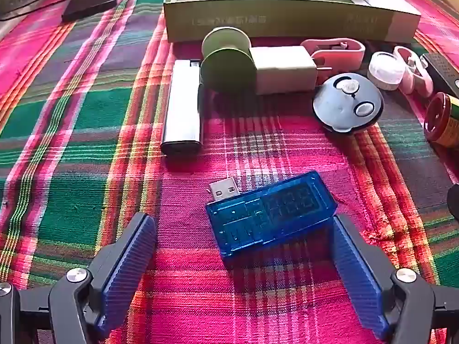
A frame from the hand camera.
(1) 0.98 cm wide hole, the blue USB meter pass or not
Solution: no
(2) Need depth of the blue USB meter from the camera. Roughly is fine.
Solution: 11 cm
